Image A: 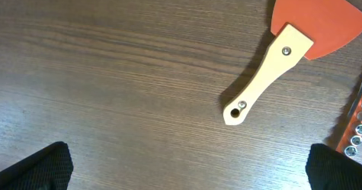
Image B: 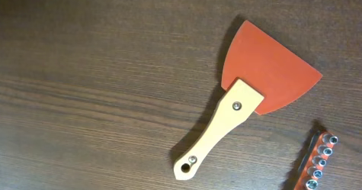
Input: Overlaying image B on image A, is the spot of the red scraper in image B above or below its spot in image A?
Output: below
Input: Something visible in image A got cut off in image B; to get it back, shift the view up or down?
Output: down
